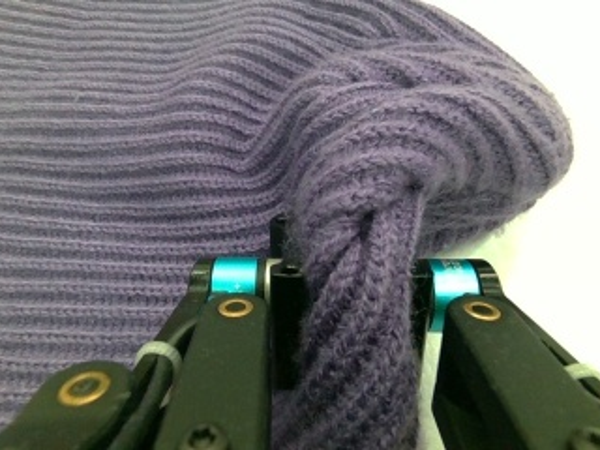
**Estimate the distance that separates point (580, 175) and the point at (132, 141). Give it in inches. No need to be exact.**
5 inches.

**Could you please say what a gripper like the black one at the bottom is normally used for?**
It is normally used for grasping and holding objects.

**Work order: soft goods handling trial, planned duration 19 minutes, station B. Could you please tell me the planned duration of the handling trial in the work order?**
19 minutes.

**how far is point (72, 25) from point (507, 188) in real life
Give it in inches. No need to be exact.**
7 inches.

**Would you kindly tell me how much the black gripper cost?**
Sorry, the photo can't tell me that.

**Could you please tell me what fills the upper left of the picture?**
Purple ribbed knitted fabric.

